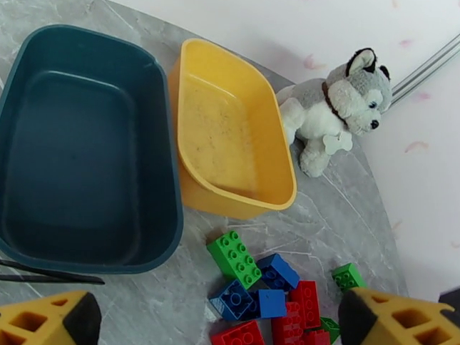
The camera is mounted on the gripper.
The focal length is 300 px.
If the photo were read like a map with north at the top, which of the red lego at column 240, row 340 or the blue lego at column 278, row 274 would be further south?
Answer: the red lego
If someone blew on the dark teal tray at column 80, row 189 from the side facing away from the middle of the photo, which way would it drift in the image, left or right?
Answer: right
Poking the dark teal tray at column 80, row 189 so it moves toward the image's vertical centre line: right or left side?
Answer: left
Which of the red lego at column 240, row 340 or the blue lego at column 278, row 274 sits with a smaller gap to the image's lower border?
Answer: the red lego
